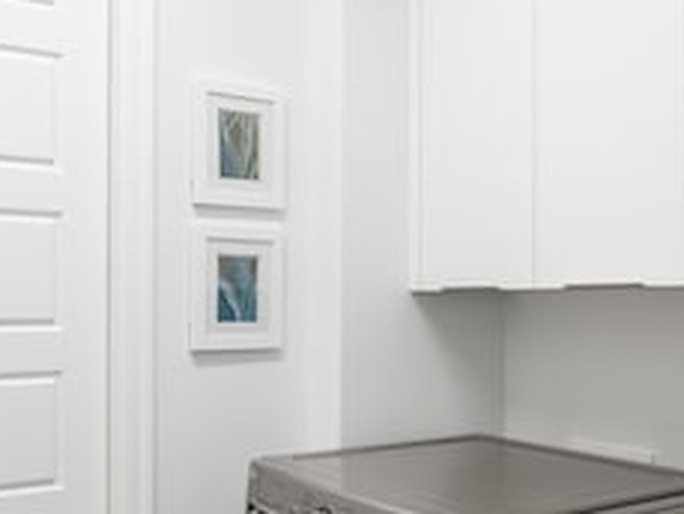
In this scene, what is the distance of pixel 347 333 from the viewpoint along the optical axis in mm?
2153

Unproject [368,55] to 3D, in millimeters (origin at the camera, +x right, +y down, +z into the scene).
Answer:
(61, -493, 2236)

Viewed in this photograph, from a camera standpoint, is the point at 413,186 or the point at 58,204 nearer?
the point at 58,204

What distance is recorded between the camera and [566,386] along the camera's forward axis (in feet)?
7.49

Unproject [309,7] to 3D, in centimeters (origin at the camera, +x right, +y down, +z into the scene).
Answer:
(-9, -62, 227)

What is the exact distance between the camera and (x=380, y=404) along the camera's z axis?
2.20 m

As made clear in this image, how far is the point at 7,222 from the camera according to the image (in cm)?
186

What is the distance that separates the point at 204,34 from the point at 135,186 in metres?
0.41

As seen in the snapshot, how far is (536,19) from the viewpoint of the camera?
1931 millimetres

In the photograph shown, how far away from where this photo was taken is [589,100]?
5.96ft

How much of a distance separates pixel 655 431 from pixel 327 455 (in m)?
0.75

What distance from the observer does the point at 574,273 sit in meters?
1.84

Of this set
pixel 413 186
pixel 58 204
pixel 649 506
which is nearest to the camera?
pixel 649 506

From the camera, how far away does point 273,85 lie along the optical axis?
220 centimetres

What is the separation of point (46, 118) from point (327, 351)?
84 cm

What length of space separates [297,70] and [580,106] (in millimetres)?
739

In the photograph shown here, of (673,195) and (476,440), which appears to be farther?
(476,440)

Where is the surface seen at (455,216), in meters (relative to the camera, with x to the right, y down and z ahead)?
(0.26, -0.09, 2.14)

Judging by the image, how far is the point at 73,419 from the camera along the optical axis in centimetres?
194

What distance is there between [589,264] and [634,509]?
1.58 ft

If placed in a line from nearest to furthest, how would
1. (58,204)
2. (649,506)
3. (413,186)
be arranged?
(649,506) < (58,204) < (413,186)

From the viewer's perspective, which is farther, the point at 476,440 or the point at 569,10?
the point at 476,440

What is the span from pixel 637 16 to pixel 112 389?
132 cm
